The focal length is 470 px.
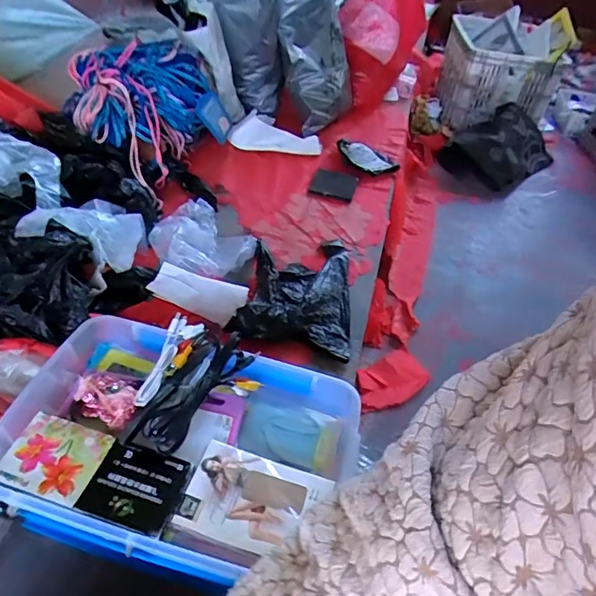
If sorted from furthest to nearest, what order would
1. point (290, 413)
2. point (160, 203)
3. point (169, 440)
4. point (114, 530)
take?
point (160, 203), point (290, 413), point (169, 440), point (114, 530)

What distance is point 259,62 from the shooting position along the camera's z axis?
3.860ft

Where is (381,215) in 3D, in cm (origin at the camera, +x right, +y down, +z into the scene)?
(18.2, -18.0, 102.9)

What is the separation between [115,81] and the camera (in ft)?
3.086

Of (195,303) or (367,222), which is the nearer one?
(195,303)

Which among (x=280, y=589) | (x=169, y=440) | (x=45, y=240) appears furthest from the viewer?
(x=45, y=240)

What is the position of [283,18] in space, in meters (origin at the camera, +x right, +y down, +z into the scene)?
(-0.034, -0.663, 1.122)

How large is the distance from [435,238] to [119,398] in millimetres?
1042

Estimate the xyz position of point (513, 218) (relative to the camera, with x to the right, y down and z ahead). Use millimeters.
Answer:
(669, -247, 1463)

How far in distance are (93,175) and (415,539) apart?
866 millimetres

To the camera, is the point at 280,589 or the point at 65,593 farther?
the point at 65,593

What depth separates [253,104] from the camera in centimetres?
125.1

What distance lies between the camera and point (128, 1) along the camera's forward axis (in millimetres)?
1772

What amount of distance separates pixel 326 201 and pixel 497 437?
89.3 centimetres

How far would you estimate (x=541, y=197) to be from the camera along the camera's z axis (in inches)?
61.35

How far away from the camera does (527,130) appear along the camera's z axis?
1660 millimetres

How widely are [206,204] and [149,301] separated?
0.261 m

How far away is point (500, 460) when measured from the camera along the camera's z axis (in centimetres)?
19.6

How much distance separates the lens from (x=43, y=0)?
1.196 meters

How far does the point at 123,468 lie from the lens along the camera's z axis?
0.485m

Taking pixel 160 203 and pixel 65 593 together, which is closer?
pixel 65 593

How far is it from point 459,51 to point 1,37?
1545 millimetres

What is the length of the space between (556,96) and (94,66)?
1.945 m
